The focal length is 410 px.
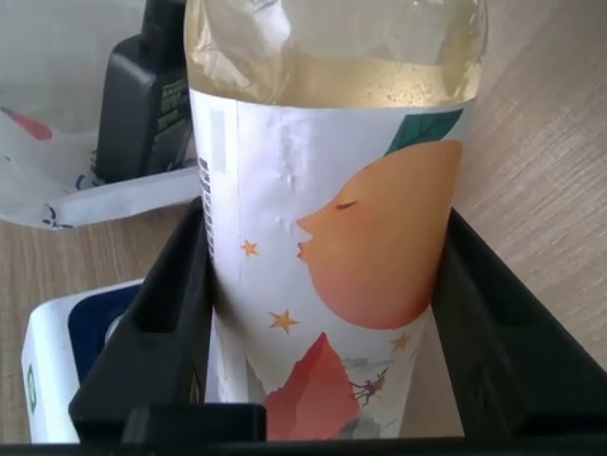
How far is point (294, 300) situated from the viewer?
0.294 ft

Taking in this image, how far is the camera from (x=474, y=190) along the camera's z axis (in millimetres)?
402

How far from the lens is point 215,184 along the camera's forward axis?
0.273 ft

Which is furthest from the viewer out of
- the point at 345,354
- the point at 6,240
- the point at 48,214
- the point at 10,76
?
the point at 10,76

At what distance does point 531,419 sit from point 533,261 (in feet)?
1.12

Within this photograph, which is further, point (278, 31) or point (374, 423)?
point (374, 423)

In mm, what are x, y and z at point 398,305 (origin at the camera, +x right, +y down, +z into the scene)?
(21, 17, 94)

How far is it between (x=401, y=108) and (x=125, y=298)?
14.8 cm

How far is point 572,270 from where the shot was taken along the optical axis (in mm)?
343

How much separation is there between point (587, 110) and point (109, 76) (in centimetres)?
34.7

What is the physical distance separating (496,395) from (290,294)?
4.2 cm

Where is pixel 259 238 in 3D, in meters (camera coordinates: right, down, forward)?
(-0.009, 0.002, 0.083)

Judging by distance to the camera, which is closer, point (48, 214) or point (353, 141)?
point (353, 141)

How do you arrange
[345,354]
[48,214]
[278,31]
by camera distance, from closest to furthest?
[278,31], [345,354], [48,214]

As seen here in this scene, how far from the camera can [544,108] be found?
35.5 cm

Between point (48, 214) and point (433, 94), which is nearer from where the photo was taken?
point (433, 94)

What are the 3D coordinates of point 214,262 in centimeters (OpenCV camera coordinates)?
(-2.1, 0.8, 9.6)

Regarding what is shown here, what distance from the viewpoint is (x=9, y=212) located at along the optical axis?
0.17m

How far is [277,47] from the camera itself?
0.229 feet

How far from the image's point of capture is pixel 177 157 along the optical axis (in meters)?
0.29

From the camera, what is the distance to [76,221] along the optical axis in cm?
18.9

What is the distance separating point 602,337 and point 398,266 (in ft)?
1.07
